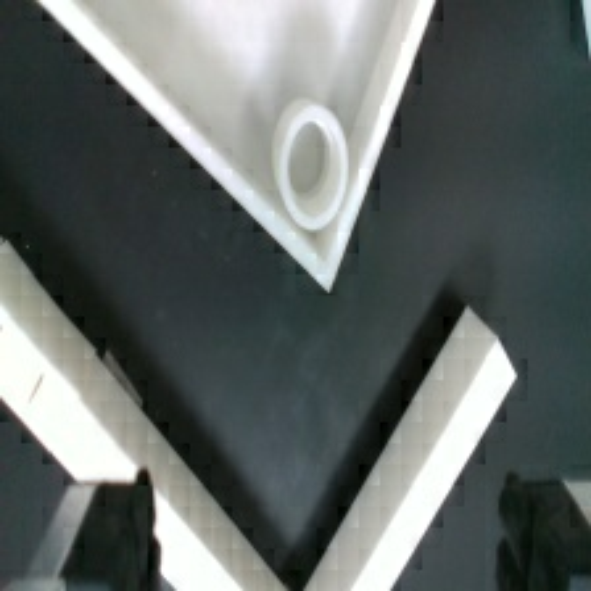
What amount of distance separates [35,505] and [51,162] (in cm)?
10.4

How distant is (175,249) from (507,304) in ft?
0.652

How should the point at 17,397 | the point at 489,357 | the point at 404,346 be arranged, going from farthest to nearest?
1. the point at 404,346
2. the point at 489,357
3. the point at 17,397

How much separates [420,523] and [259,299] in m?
0.118

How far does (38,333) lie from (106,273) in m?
0.034

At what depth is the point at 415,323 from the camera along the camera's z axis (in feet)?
0.814

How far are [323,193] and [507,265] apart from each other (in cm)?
12.7

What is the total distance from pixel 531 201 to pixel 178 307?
0.207 metres

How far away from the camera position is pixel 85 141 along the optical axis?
0.196 m

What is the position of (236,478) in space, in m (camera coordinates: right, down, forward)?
(-0.037, 0.062, 0.243)

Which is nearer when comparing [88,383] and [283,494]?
[88,383]

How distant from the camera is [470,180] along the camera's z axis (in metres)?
0.239

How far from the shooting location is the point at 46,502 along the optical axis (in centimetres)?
22.2

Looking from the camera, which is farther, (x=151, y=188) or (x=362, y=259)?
(x=362, y=259)

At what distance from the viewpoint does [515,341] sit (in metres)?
0.265

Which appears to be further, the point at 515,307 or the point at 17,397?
the point at 515,307

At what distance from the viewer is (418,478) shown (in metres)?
0.234

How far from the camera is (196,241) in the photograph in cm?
21.4

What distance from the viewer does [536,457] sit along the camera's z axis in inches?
11.30

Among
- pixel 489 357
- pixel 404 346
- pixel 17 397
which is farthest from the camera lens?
pixel 404 346

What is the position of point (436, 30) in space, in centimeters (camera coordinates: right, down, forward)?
(7.2, -7.7, 22.0)

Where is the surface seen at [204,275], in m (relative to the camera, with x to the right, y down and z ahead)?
(-0.050, -0.004, 0.218)

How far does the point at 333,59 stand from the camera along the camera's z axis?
0.679 feet
